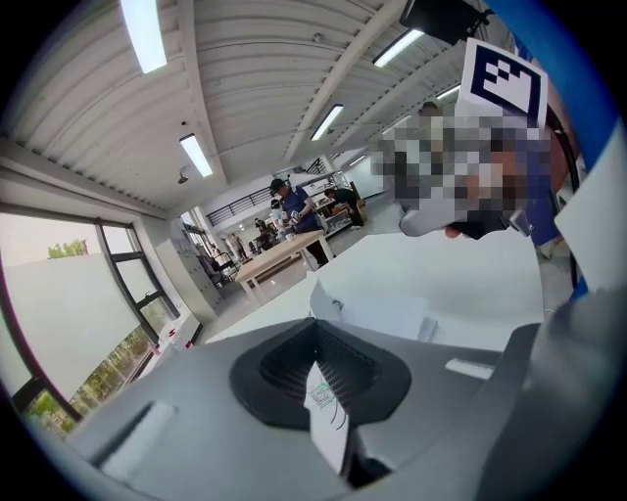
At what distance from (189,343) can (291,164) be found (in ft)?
15.967

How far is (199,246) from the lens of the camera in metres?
3.737

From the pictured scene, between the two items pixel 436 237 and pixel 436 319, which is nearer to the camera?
pixel 436 319

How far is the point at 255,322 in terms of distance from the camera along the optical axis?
1.284 ft

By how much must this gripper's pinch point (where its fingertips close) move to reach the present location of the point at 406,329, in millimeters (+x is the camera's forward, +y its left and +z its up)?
(72, -126, -66)

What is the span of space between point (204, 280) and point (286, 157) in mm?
3958

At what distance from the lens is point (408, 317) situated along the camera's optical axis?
0.659 feet

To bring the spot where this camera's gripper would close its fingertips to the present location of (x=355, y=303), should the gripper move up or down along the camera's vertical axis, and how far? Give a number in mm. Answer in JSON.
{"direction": "down", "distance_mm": 63}

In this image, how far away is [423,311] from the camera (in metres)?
0.195

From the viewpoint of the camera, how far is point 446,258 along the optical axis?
10.65 inches

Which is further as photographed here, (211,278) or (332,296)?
(211,278)

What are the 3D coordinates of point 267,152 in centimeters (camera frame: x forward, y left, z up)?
(332.7, 120.4, 247.8)

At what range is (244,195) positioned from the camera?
4.855 metres

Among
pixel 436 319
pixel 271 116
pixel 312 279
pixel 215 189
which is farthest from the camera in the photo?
pixel 215 189

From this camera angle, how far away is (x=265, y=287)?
296.9 centimetres

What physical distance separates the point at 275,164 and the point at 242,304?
3876mm

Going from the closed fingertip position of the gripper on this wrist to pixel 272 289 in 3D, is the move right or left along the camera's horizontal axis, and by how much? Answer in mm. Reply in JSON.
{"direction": "left", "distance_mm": 808}

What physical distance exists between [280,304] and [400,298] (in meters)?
0.332

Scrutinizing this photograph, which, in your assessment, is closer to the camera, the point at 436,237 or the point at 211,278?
the point at 436,237

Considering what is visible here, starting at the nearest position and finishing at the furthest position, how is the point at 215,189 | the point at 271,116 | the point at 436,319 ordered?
the point at 436,319
the point at 271,116
the point at 215,189

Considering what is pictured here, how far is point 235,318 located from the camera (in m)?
2.274

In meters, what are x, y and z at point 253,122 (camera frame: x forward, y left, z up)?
(2.040, 1.086, 2.222)

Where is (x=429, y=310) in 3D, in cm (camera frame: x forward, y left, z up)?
(19.0, -18.1, -9.8)

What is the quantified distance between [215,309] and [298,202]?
8.998 ft

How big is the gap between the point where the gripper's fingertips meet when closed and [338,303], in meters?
0.227

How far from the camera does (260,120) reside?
2.075 metres

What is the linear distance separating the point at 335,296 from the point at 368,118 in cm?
491.1
